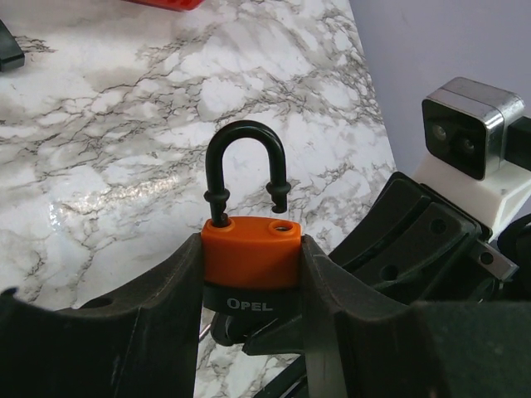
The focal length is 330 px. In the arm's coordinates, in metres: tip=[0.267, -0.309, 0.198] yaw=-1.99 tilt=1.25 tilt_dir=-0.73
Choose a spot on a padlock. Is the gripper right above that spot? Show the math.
Padlock: at (250, 249)
Spot straight below the gripper: (253, 243)
Offset right in the picture ≈ -0.012 m
Offset up in the picture ≈ -0.004 m
Picture right, in the arm's axes = (cos(yaw), sin(yaw)) = (cos(-1.99), sin(-1.99)) = (-0.407, -0.913)
Picture up, in the arm's axes = (-sin(yaw), cos(yaw)) = (0.913, -0.407)
Move = offset right × picture right + offset up × picture up = -0.012 × (-0.407, -0.913) + (-0.004) × (0.913, -0.407) = (0.001, 0.013) m
New position = tip + move = (0.267, -0.309) + (0.001, 0.013) = (0.268, -0.296) m
Distance to move = √(0.001² + 0.013²) = 0.013 m
Lined up (within 0.02 m)? 0.013 < 0.02, so yes
